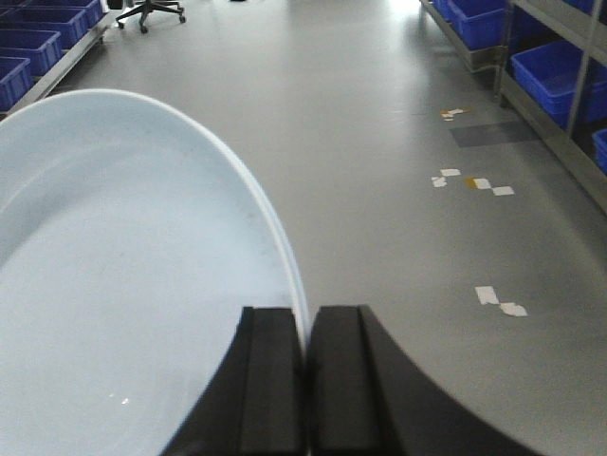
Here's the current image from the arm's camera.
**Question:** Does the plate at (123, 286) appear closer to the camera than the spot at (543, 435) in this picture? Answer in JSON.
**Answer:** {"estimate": true}

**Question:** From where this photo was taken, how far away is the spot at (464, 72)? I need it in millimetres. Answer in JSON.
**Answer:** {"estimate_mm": 2512}

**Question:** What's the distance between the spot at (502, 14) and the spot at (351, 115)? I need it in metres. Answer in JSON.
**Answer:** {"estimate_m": 0.799}

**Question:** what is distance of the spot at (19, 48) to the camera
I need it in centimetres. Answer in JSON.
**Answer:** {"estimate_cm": 262.6}

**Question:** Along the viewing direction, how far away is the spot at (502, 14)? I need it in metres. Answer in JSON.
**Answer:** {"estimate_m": 2.135}

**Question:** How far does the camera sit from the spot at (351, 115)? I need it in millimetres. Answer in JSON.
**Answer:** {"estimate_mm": 2320}

